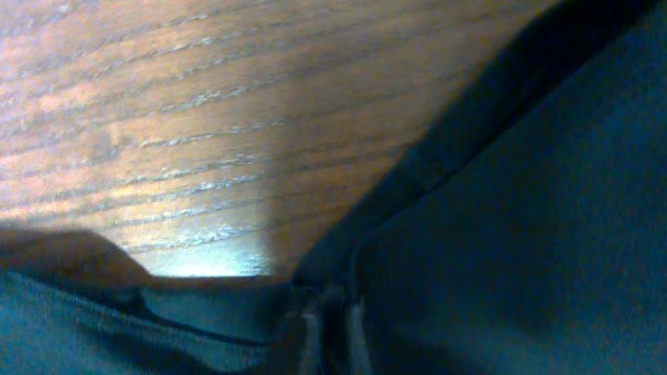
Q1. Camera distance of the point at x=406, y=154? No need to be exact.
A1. 10 centimeters.

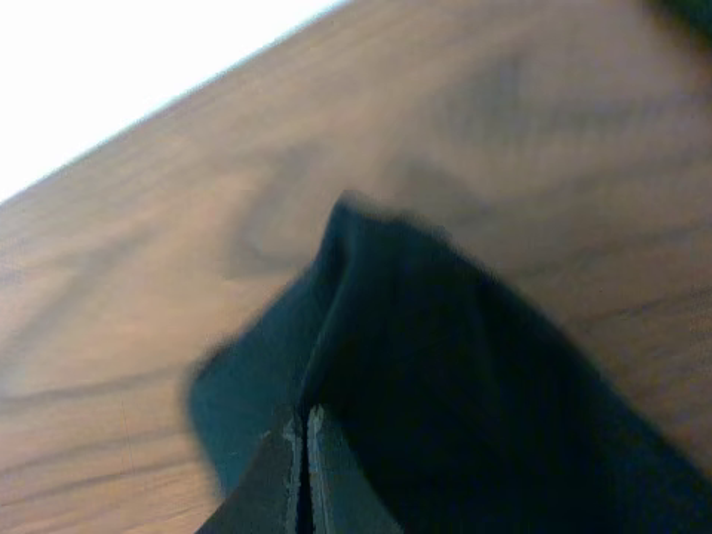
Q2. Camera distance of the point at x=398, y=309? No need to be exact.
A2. 14 centimeters.

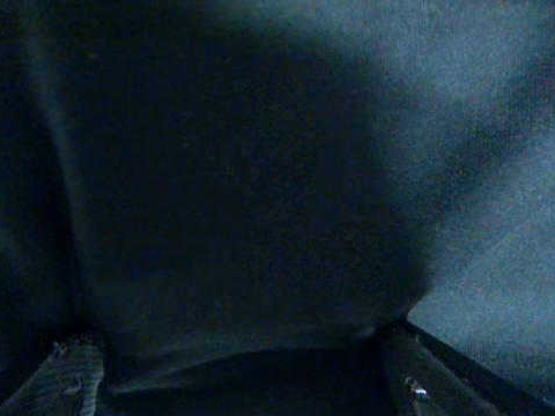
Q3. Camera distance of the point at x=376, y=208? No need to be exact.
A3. 10 centimeters.

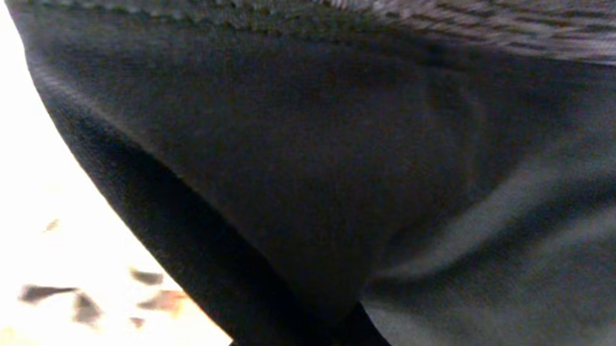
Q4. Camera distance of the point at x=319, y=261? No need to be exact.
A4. 9 centimeters.

